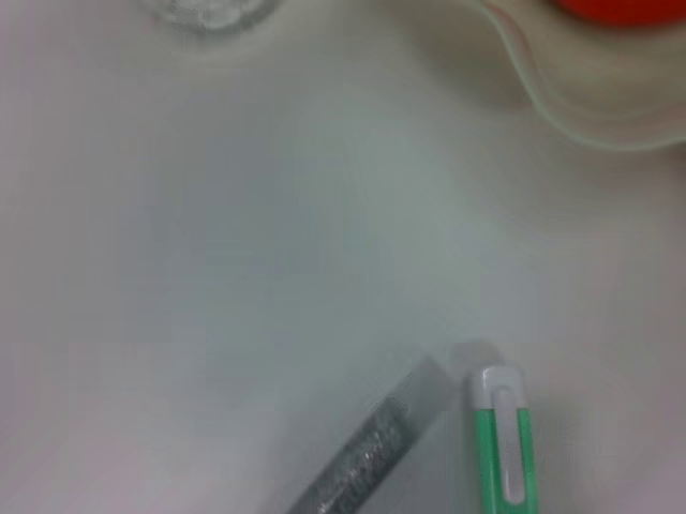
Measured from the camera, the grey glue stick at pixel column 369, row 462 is 18.0 centimetres away.
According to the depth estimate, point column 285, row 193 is 20.8 centimetres from the camera.
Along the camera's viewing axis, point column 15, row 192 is 20.7 centimetres out.
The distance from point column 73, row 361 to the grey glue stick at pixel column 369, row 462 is 9.2 centimetres.
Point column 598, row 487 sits 18.7 centimetres from the camera.
